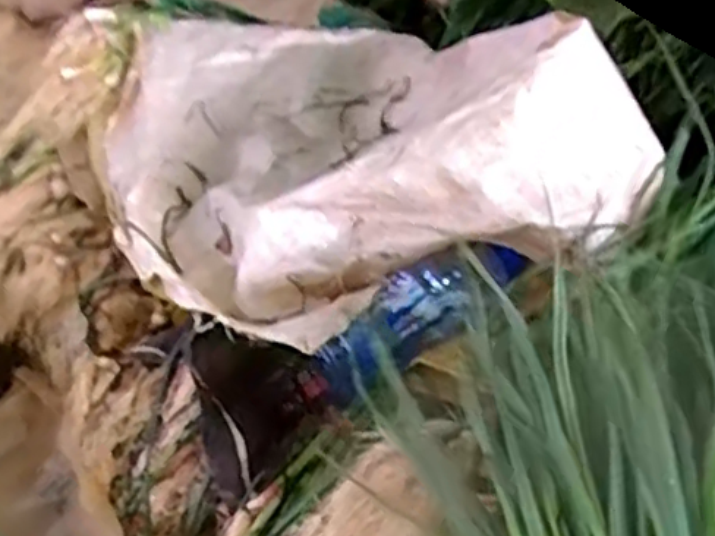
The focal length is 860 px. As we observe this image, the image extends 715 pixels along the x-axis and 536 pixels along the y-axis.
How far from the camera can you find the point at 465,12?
1.08 metres

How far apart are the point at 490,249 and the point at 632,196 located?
12.6 cm

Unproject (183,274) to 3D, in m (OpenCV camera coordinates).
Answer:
(-0.165, 0.006, 0.815)

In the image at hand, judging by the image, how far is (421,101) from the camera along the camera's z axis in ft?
2.76

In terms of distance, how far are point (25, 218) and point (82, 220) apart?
8.3 centimetres

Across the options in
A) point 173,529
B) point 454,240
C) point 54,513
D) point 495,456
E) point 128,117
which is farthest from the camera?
point 54,513

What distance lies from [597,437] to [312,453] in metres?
0.31

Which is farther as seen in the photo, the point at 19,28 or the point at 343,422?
the point at 19,28

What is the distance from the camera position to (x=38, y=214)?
104.8 cm

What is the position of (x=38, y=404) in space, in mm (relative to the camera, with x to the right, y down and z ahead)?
(-442, 190, 1186)

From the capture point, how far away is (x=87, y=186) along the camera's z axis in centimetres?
100.9

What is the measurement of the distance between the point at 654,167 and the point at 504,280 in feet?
0.53

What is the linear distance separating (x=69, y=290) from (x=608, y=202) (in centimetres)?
64.0

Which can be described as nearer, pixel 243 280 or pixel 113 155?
pixel 243 280

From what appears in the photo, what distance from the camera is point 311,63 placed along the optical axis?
1.00 metres

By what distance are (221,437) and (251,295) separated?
13.4 centimetres

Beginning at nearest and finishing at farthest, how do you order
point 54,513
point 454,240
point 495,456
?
point 495,456 < point 454,240 < point 54,513

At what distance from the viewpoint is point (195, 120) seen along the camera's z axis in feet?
3.09

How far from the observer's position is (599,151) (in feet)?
2.26

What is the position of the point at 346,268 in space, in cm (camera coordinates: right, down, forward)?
(-1.0, 0.1, 76.7)

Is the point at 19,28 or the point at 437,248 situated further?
the point at 19,28

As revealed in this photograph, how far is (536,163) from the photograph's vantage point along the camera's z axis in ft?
2.21

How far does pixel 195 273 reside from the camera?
81.1 cm
